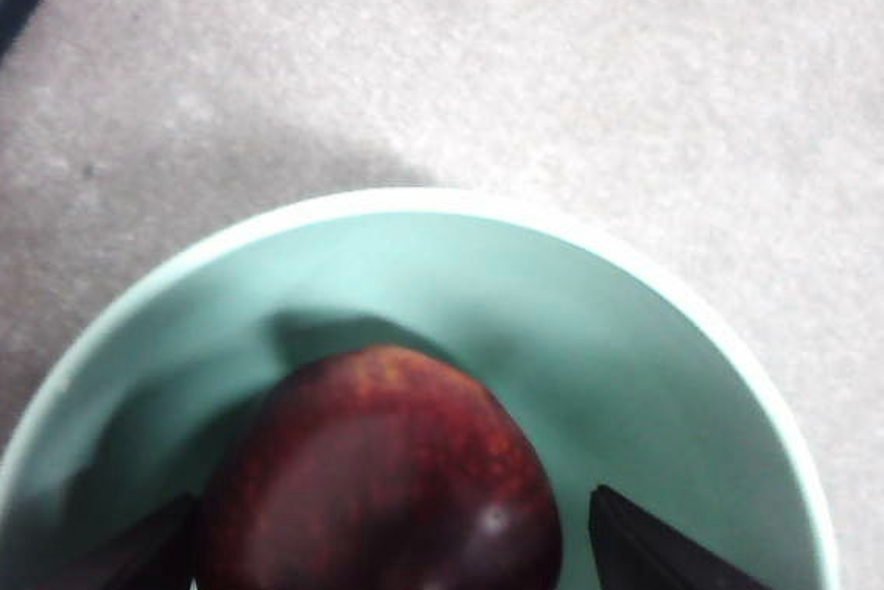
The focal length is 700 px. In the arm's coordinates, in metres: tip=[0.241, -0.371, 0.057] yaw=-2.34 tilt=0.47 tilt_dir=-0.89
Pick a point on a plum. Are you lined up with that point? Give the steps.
Plum: pixel (378, 533)
Going straight down, the gripper lands at: (403, 510)
Offset right in the picture ≈ -0.005 m
Offset up in the picture ≈ 0.001 m
Picture right, in the arm's axes = (cos(yaw), sin(yaw)) = (cos(-2.34), sin(-2.34)) = (-0.696, -0.718)
Picture up, in the arm's axes = (-sin(yaw), cos(yaw)) = (0.718, -0.696)
Move = offset right × picture right + offset up × picture up = -0.005 × (-0.696, -0.718) + 0.001 × (0.718, -0.696) = (0.004, 0.003) m
Goal = tip + move = (0.241, -0.371) + (0.004, 0.003) = (0.245, -0.368) m
Length of the move = √(0.004² + 0.003²) = 0.005 m
Lined up (within 0.02 m)? 0.005 < 0.02, so yes
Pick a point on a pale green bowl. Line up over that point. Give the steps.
Pale green bowl: pixel (402, 203)
Going straight down, the gripper lands at: (403, 510)
Offset right in the picture ≈ -0.001 m
Offset up in the picture ≈ 0.046 m
Picture right, in the arm's axes = (cos(yaw), sin(yaw)) = (cos(-2.34), sin(-2.34)) = (-0.696, -0.718)
Picture up, in the arm's axes = (-sin(yaw), cos(yaw)) = (0.718, -0.696)
Move = offset right × picture right + offset up × picture up = -0.001 × (-0.696, -0.718) + 0.046 × (0.718, -0.696) = (0.034, -0.031) m
Goal = tip + move = (0.241, -0.371) + (0.034, -0.031) = (0.275, -0.402) m
Length of the move = √(0.034² + (-0.031)²) = 0.046 m
Lined up before the move (within 0.02 m)? 0.046 ≥ 0.02, so no
